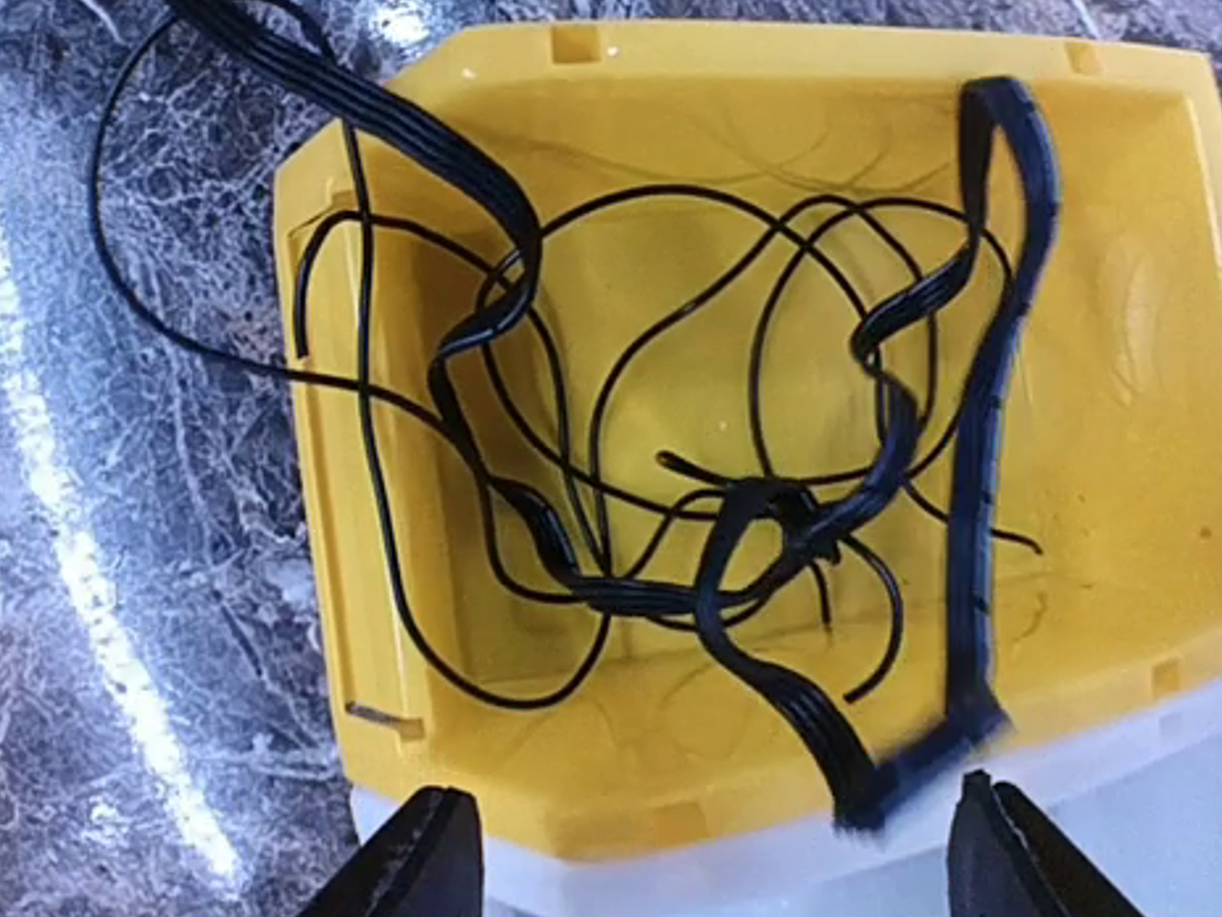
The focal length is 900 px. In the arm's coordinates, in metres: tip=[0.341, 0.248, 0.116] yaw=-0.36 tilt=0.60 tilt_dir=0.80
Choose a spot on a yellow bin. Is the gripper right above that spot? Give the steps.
Yellow bin: pixel (1139, 465)
Where the gripper would land: (645, 730)
Gap right in the picture ≈ 0.106 m
Gap up in the picture ≈ 0.041 m
Picture right, in the arm's axes = (cos(yaw), sin(yaw)) = (cos(-0.36), sin(-0.36)) = (0.936, -0.352)
Picture up, in the arm's axes = (-sin(yaw), cos(yaw)) = (0.352, 0.936)
Move = gap right * picture right + gap up * picture up = 0.106 * (0.936, -0.352) + 0.041 * (0.352, 0.936) = (0.114, 0.001) m
Goal = tip + move = (0.341, 0.248) + (0.114, 0.001) = (0.455, 0.249) m
Distance to move = sqrt(0.114^2 + 0.001^2) = 0.114 m
Lined up (within 0.02 m)? 0.114 >= 0.02, so no
